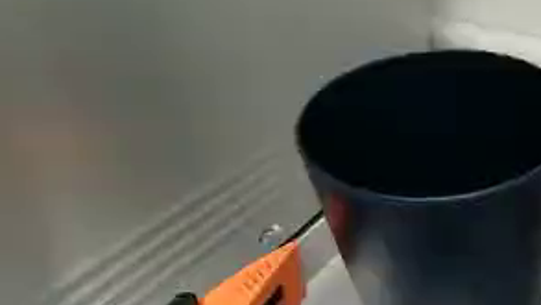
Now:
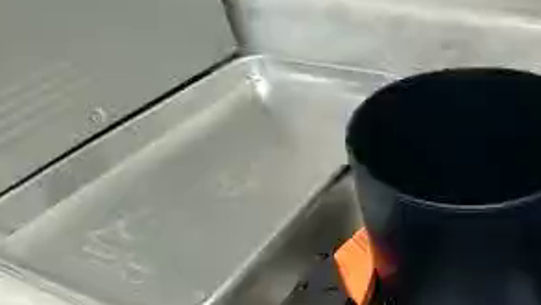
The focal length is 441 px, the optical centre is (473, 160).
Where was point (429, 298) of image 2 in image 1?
moved
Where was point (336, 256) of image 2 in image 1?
moved
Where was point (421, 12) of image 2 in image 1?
out of view
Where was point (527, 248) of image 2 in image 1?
moved
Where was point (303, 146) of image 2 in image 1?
out of view
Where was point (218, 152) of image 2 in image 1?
hidden
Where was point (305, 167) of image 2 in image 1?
out of view
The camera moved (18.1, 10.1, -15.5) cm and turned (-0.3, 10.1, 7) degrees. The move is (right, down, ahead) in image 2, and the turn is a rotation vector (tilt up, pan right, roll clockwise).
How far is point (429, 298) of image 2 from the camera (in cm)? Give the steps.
In image 1: it moved, so can't triangulate
Depth by eye ≈ 13.5 cm
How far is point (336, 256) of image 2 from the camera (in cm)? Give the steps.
In image 1: it moved, so can't triangulate
Depth by eye ≈ 15.4 cm
